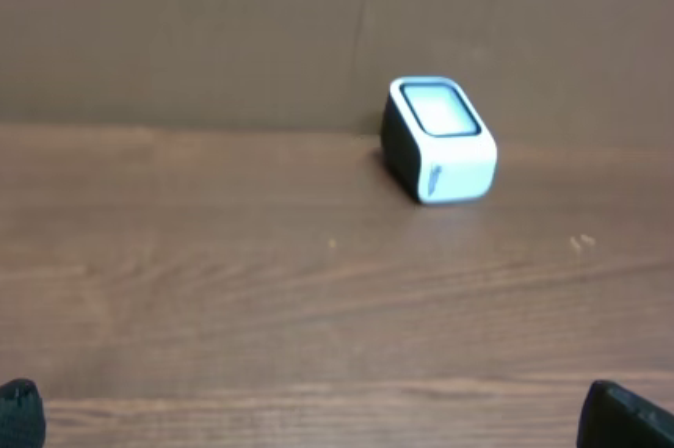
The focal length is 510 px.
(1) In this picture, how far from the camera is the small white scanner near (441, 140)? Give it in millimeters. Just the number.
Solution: 497
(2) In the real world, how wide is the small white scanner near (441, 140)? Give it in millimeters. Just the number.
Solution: 113
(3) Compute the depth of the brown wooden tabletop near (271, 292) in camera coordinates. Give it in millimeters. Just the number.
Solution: 390
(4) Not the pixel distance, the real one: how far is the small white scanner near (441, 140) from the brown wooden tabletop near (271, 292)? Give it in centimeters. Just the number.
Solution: 23.5
